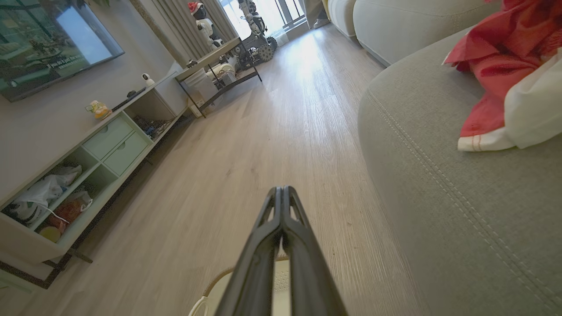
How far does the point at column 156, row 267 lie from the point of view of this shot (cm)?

approximately 86.8 centimetres

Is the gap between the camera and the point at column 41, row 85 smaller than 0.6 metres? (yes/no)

no

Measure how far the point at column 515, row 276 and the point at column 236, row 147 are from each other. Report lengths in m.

approximately 1.302 metres

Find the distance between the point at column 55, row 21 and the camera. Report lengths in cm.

approximately 167.9 centimetres

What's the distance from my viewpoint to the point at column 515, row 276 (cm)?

approximately 14.7 centimetres

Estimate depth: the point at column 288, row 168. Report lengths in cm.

approximately 93.9 centimetres

